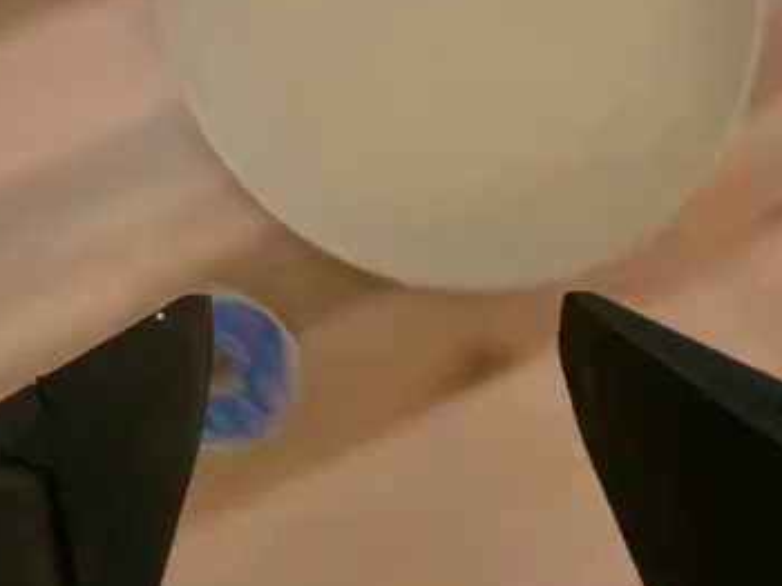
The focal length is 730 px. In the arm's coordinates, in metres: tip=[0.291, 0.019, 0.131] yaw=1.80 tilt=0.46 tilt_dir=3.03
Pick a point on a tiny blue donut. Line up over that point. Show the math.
Tiny blue donut: at (255, 345)
Spot straight below the gripper: (292, 293)
Error right in the picture ≈ -0.013 m
Error up in the picture ≈ -0.015 m
Picture right, in the arm's axes = (cos(yaw), sin(yaw)) = (cos(1.80), sin(1.80)) = (-0.227, 0.974)
Picture up, in the arm's axes = (-sin(yaw), cos(yaw)) = (-0.974, -0.227)
Move = error right × picture right + error up × picture up = -0.013 × (-0.227, 0.974) + (-0.015) × (-0.974, -0.227) = (0.018, -0.009) m
Goal = tip + move = (0.291, 0.019) + (0.018, -0.009) = (0.309, 0.010) m
Length of the move = √(0.018² + (-0.009)²) = 0.02012 m
Lined up already (within 0.02 m)? 0.02012 ≥ 0.02, so no
